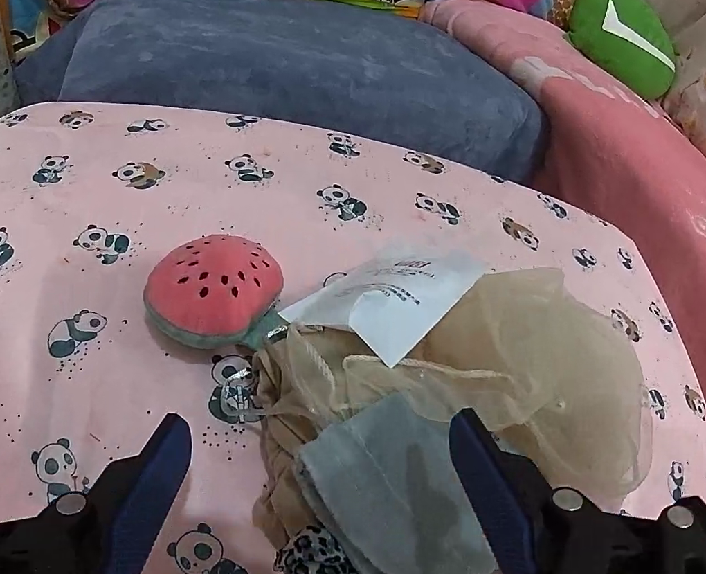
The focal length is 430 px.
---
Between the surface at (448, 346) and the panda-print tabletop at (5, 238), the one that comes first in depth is the surface at (448, 346).
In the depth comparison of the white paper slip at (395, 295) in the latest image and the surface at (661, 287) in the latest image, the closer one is the white paper slip at (395, 295) in the latest image.
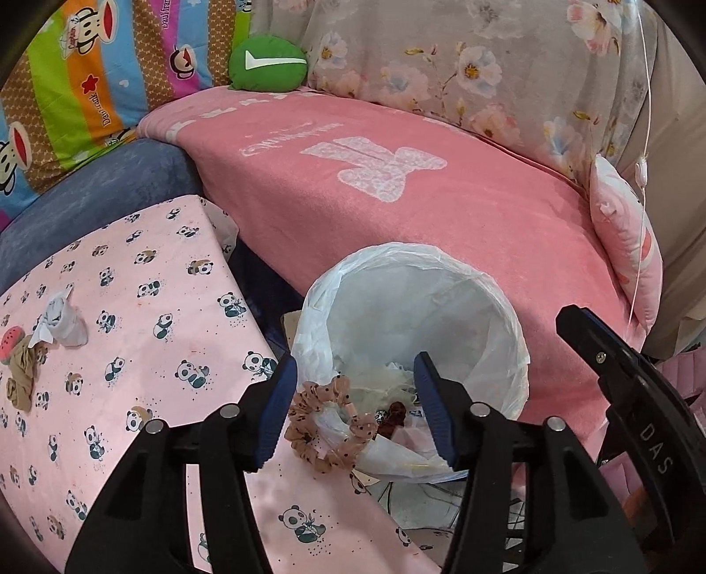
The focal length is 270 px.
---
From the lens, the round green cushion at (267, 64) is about 80.7 centimeters away.
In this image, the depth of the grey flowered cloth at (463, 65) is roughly 59.6 centimeters.
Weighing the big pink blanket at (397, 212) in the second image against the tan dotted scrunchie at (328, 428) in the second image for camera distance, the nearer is the tan dotted scrunchie.
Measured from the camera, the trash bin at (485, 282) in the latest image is 31.0 centimeters away.
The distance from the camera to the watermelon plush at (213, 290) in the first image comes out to 17.2 centimeters.
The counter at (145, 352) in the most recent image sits 21.7 centimeters from the camera.
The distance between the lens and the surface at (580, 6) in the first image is 85.6 centimeters.
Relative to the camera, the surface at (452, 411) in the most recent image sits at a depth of 7.9 centimeters.
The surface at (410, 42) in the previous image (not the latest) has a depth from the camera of 65.7 centimeters.
